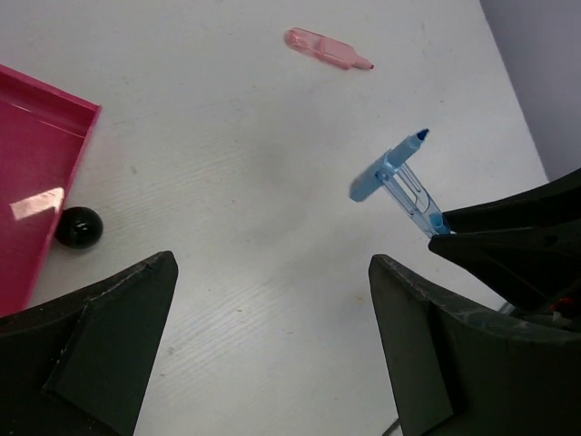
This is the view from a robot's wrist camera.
the spot at pixel (495, 17) range from camera - 61.1 centimeters
the spot at pixel (520, 329) z distance from camera - 7.1 centimeters
depth margin the spot at pixel (522, 102) over the spot at pixel (439, 160) - 15.3 centimeters
